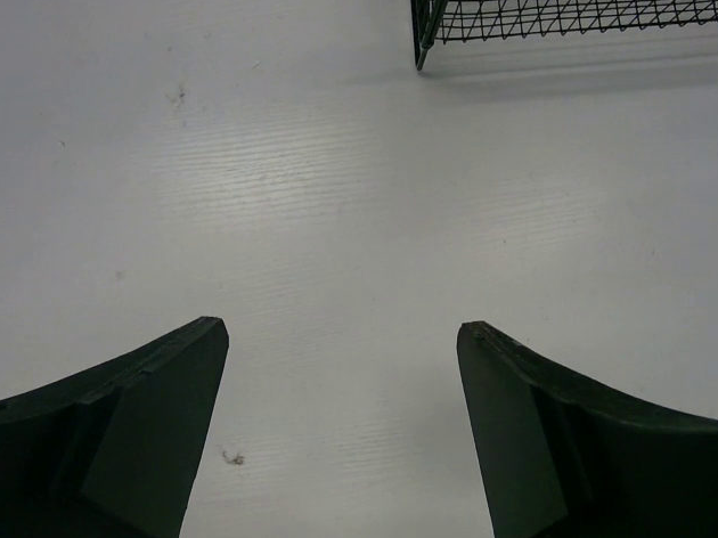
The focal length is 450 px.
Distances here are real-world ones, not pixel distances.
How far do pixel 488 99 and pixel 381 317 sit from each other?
0.589 ft

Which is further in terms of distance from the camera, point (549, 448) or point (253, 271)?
point (253, 271)

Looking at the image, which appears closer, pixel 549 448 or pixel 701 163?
pixel 549 448

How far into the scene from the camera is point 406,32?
331mm

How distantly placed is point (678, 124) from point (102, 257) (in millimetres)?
441

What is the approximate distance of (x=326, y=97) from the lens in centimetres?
33.0

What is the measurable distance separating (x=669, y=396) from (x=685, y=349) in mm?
37

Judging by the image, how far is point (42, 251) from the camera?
0.328 metres

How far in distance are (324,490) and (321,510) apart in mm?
15

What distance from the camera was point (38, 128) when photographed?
1.080ft

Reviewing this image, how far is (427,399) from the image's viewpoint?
328mm

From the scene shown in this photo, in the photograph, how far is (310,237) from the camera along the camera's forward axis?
12.96 inches

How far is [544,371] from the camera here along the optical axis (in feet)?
0.319

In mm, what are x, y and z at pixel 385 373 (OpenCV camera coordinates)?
(20, 77, 328)

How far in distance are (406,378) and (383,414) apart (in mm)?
31

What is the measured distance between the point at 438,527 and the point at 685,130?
0.349m

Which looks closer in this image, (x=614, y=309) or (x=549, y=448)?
(x=549, y=448)

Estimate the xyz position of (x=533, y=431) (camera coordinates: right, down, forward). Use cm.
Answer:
(3.6, 3.3, 9.0)

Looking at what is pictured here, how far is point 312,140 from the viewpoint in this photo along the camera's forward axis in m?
0.330

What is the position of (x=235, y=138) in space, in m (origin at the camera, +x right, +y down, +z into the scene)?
(-0.091, -0.096, 0.330)

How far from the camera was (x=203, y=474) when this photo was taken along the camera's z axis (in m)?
0.327
